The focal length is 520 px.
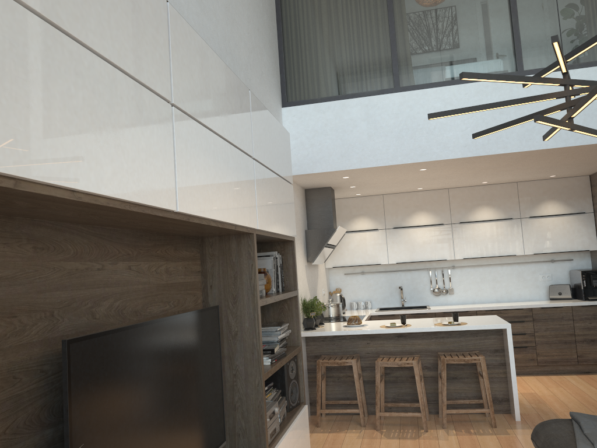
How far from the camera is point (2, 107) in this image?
105cm

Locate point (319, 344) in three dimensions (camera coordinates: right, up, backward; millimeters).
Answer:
(209, -1214, -5212)

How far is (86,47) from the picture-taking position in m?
1.38

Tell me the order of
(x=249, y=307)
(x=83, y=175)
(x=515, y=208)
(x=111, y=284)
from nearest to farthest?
1. (x=83, y=175)
2. (x=111, y=284)
3. (x=249, y=307)
4. (x=515, y=208)

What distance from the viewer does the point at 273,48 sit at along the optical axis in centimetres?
509

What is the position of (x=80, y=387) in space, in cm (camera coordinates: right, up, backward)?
(-64, -48, -153)

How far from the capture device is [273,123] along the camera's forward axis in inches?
132

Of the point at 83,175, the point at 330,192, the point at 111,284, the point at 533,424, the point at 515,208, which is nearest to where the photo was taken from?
the point at 83,175

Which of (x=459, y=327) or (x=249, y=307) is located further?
(x=459, y=327)

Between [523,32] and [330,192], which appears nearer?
[523,32]

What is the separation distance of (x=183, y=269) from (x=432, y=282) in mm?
5156

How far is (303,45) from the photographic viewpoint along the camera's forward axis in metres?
5.29

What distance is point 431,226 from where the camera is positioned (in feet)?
22.6

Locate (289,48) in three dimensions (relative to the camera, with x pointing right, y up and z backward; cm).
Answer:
(-9, 181, -532)

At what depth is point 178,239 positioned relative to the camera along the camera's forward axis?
102 inches

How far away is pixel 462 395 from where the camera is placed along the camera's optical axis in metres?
4.90

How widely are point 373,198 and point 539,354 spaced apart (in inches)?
111

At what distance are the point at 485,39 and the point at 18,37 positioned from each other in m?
4.69

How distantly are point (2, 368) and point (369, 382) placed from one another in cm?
413

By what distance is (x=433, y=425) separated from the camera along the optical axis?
4.61m

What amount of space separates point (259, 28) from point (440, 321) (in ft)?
10.9

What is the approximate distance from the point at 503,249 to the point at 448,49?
2.89 m

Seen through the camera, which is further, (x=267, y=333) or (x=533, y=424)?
(x=533, y=424)
